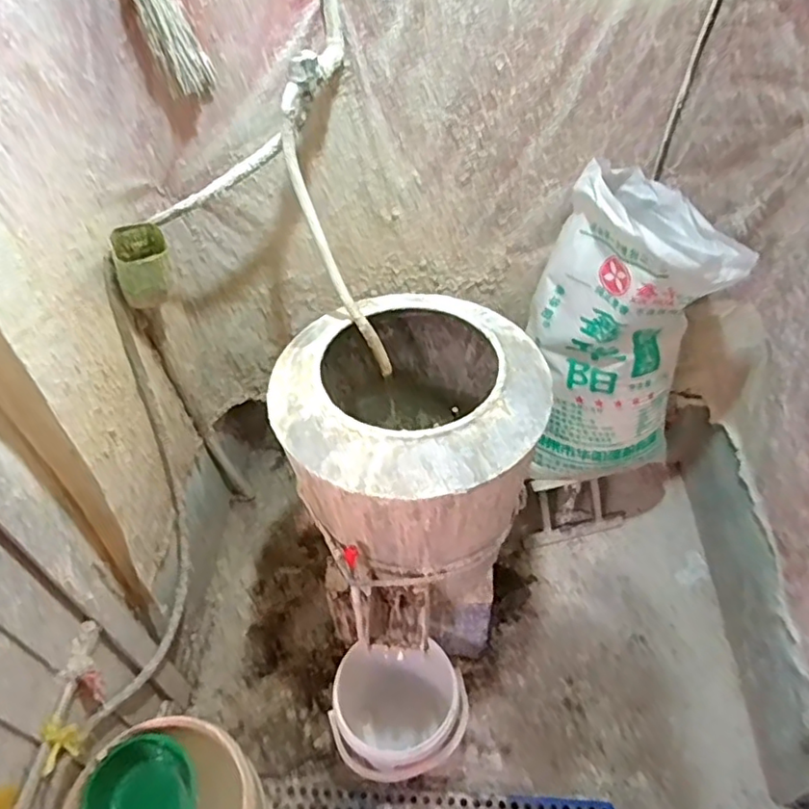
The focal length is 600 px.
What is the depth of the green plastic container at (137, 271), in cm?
113.9
